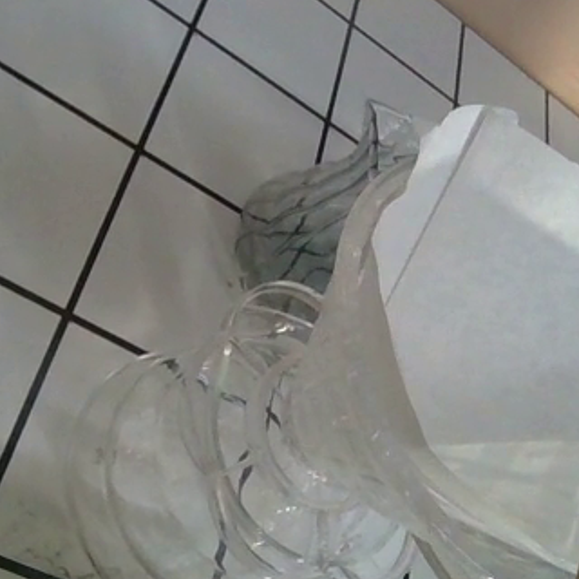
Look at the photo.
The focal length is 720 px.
To centre the white paper coffee filter seen at (543, 315) by trimming the frame, which side should I trim, right or left?
Left.
Relative to the white paper coffee filter seen at (543, 315), does the gripper go toward or away from it when sliding slightly left in the camera's view?
Away from.
